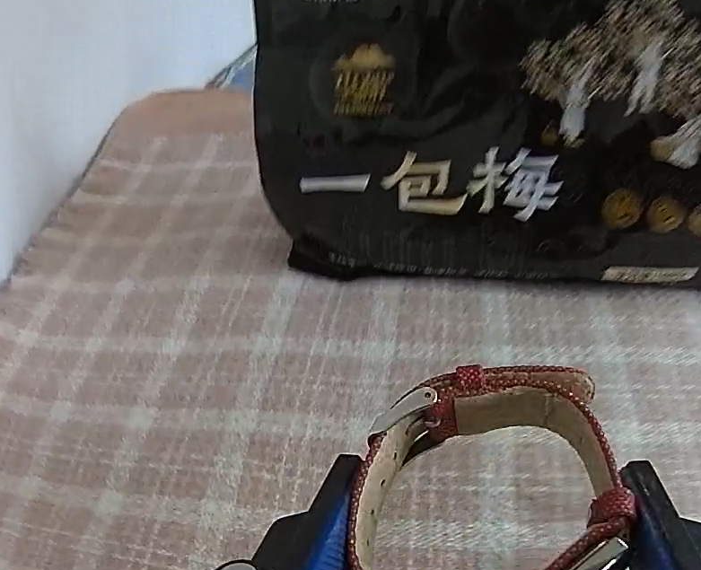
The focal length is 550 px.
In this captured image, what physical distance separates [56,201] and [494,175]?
31.1cm

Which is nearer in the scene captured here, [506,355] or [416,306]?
[506,355]

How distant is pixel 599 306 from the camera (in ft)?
0.770

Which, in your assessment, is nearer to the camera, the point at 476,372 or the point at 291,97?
the point at 476,372

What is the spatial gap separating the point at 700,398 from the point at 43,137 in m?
0.424

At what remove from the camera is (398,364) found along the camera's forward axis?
22.4cm

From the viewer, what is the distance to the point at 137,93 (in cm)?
45.3

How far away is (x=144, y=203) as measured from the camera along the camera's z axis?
13.60 inches

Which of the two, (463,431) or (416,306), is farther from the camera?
(416,306)

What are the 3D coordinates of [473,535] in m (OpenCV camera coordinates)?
(0.038, 0.082, 0.165)

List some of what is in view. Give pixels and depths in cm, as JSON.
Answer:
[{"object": "red-strapped wristwatch", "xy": [488, 482], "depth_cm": 17.9}, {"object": "black snack bag", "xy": [524, 141], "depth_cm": 21.7}]

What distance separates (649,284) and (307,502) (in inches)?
7.42

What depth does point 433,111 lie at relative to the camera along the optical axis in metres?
0.218

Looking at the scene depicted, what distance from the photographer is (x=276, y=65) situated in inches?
8.54

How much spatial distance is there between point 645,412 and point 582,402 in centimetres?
11.3

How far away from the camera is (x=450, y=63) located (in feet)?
0.676

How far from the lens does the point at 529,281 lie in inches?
9.94

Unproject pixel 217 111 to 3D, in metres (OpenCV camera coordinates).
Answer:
(-0.112, -0.138, 0.425)
